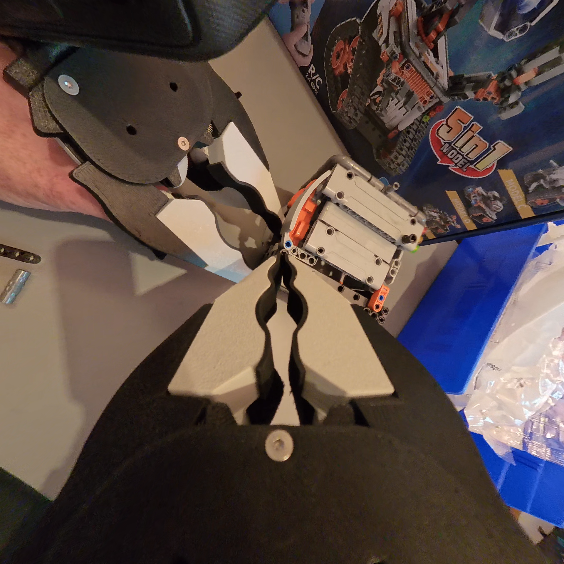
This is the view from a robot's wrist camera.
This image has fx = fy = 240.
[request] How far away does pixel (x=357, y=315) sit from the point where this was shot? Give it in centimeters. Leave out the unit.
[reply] 9.0
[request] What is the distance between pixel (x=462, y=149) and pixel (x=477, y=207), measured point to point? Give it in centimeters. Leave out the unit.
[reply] 5.5
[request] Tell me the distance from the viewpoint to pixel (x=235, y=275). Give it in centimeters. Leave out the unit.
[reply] 16.6
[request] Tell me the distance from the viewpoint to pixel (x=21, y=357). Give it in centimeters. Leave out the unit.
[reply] 16.8
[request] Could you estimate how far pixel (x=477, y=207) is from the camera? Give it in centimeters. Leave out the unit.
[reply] 22.1
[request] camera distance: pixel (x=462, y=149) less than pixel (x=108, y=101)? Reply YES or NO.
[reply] NO.
